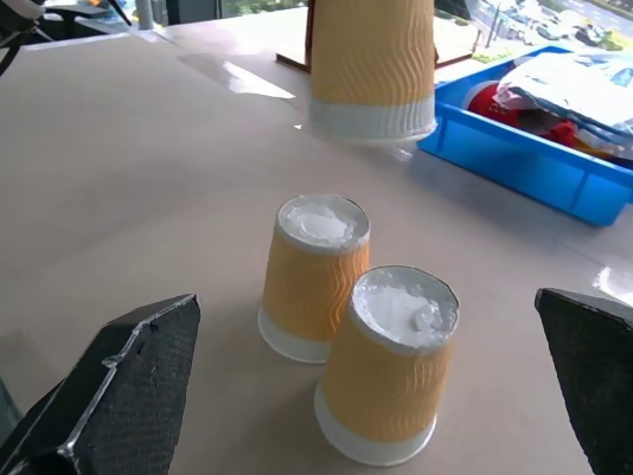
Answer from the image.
Tell me the distance between the camera and point [300, 243].
Answer:
Somewhere near 25.4cm.
Quick sanity check: point [261, 128] more than 90cm out from the camera? Reply YES or NO.
Answer:
NO
how far away is point [275, 354] from the camera in this shot
Answer:
It's roughly 29.2cm from the lens.
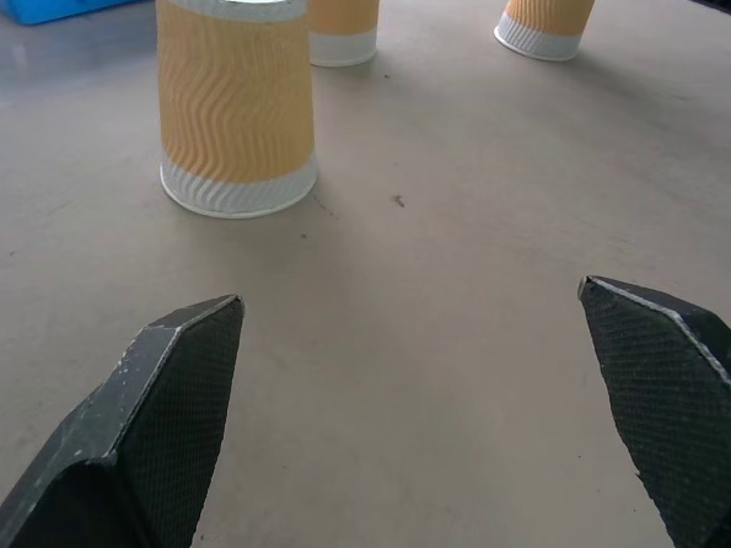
Tell me the distance between the camera and point [492, 160].
Answer:
Somewhere near 26.6cm.
Quick sanity check: point [168, 288] more than 10cm out from the camera? Reply YES or NO.
Answer:
YES
how far away is point [568, 100] from the camera in this shot
Answer:
It's roughly 33.9cm from the lens.
